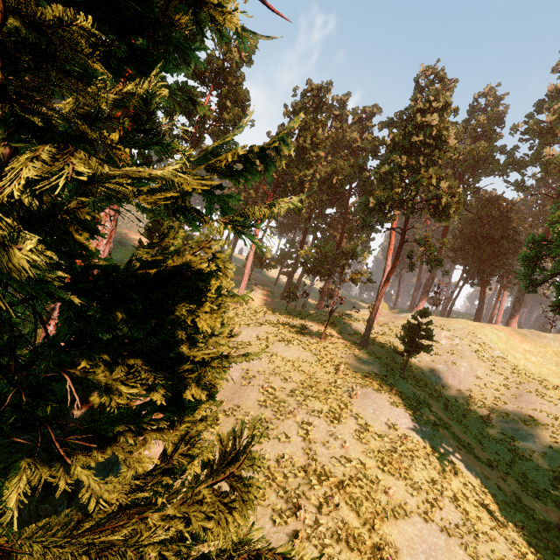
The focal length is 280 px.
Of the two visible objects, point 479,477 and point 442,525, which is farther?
point 479,477

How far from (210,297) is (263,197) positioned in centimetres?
3862

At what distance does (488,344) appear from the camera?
3092cm

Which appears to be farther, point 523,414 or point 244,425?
point 523,414

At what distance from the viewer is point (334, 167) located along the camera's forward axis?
42531 mm

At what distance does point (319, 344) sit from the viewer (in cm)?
2312

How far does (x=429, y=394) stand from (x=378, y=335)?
9256 millimetres

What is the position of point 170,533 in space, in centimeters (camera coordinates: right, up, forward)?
(-135, -312, 345)

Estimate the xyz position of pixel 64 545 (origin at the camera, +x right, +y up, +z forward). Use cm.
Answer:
(-263, -324, 341)

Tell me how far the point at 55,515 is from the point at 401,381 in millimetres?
20483

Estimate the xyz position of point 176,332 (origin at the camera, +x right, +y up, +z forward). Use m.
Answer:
(-1.53, -0.78, 4.13)

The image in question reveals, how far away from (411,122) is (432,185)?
5.84 meters

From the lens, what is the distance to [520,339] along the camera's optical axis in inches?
1344

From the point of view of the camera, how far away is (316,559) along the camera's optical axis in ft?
14.4

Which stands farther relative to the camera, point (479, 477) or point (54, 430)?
point (479, 477)

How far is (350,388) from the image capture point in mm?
16516

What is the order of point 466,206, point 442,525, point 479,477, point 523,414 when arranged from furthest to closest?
1. point 466,206
2. point 523,414
3. point 479,477
4. point 442,525

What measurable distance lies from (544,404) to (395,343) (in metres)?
12.4

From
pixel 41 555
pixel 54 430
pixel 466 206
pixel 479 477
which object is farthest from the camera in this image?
pixel 466 206

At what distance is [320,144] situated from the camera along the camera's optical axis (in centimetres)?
3453

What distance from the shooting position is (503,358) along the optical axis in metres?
29.4

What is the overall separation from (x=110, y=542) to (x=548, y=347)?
1777 inches

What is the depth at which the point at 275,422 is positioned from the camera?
14.4 metres
